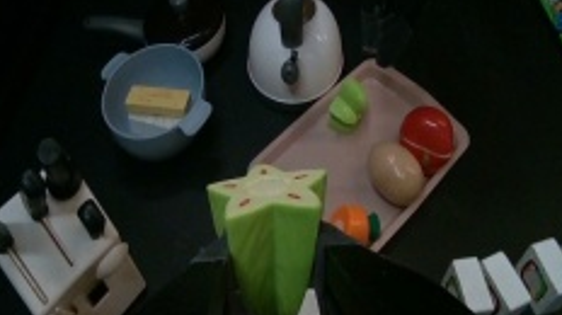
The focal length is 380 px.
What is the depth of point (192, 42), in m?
0.485
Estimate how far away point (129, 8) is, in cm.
59.2
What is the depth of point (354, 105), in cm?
43.3
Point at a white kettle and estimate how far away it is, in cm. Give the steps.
Pixel: (294, 44)
Endpoints: (255, 25), (335, 25)
Apparent span = 335 − 255 = 80 px
Real span ≈ 9.8 cm
Depth = focal length × real span / apparent span = 380 × 9.8 / 80 = 46.6 cm
